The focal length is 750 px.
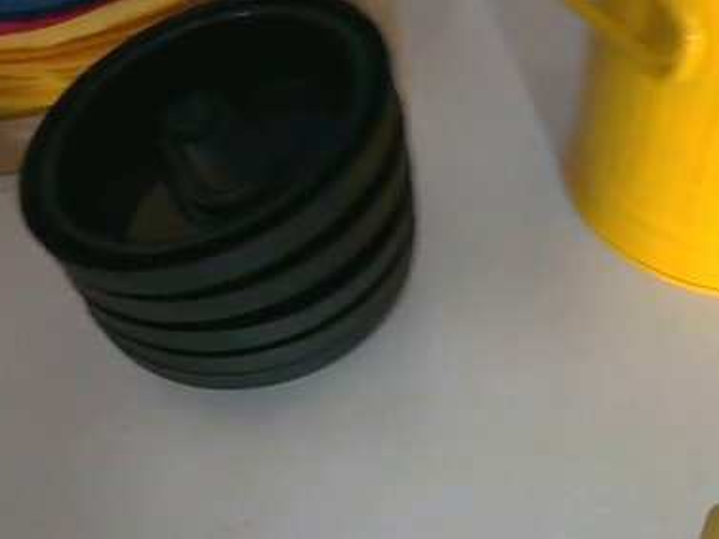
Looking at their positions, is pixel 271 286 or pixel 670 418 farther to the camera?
pixel 670 418

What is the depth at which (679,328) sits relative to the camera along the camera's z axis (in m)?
0.19

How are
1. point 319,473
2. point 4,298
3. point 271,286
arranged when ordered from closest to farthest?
point 271,286 < point 319,473 < point 4,298

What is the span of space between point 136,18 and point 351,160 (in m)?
0.10

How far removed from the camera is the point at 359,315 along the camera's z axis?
0.17m

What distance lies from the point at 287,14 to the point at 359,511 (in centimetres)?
11.9

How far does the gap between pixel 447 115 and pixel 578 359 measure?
0.328 ft

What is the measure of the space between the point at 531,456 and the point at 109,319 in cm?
10.0

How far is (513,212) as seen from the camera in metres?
0.22

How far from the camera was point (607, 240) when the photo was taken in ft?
0.69

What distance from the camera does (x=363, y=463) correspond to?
177mm

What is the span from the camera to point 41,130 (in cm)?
17.7

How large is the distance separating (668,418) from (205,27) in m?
0.15

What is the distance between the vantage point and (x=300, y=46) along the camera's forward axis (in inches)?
7.17

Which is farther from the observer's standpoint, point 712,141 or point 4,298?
point 4,298

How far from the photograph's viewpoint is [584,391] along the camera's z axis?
7.22 inches

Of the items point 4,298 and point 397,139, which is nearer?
point 397,139

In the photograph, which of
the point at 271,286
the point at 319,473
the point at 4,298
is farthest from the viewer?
the point at 4,298

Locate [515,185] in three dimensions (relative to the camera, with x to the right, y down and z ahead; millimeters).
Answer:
(47, -25, 229)

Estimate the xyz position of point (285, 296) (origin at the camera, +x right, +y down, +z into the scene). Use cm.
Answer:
(-1.5, 0.5, 15.4)

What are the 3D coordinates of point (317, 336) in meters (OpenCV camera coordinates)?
(-0.010, 0.015, 0.167)

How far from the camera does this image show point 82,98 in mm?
182

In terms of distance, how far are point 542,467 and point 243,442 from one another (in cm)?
7.1
